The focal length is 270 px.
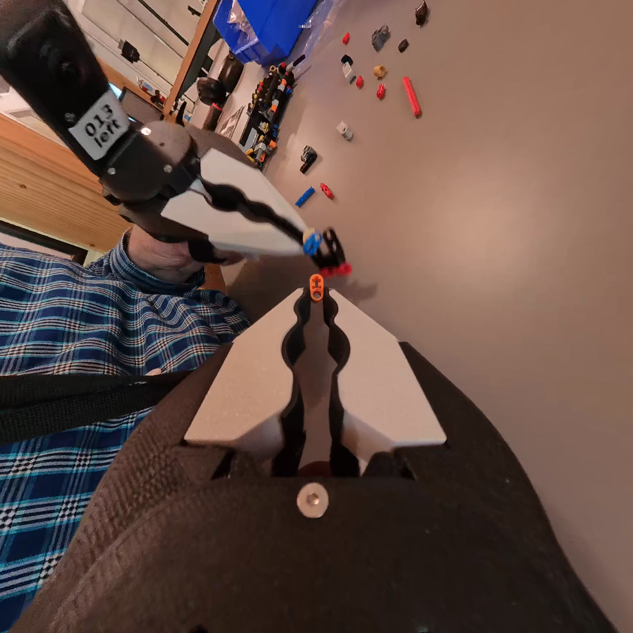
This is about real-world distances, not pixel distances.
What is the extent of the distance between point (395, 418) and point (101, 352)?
0.194 m

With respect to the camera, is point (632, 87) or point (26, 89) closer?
point (632, 87)

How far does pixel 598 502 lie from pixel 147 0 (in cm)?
719.5

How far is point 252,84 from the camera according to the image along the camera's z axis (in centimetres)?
59.2

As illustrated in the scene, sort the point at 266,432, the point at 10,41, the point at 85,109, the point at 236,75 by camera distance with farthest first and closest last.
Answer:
1. the point at 236,75
2. the point at 85,109
3. the point at 10,41
4. the point at 266,432

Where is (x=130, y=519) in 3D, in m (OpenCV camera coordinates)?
(-0.035, 0.038, 0.050)

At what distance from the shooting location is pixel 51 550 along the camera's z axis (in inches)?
4.33

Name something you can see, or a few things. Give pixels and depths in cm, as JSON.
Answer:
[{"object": "small red pin", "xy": [326, 191], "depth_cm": 23.4}, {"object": "blue pin", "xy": [305, 196], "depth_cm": 26.1}, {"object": "orange connector", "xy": [316, 287], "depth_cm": 14.7}, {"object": "blue bin", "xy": [270, 27], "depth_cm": 41.0}, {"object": "grey connector", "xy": [345, 130], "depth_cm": 23.5}, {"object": "table", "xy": [497, 222], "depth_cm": 12.8}]

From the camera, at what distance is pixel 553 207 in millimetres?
113

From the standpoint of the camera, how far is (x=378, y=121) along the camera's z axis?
0.218 metres

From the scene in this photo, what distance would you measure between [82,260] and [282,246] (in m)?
0.717

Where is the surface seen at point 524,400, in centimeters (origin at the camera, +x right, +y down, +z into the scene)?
(7.9, 3.2, 10.1)

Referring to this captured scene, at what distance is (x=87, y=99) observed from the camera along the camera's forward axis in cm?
15.8

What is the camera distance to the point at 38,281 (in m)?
0.198

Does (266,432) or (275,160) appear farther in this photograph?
(275,160)

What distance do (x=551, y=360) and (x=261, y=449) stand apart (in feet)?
0.354

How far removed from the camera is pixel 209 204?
181mm

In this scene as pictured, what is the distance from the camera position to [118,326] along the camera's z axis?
20.9cm
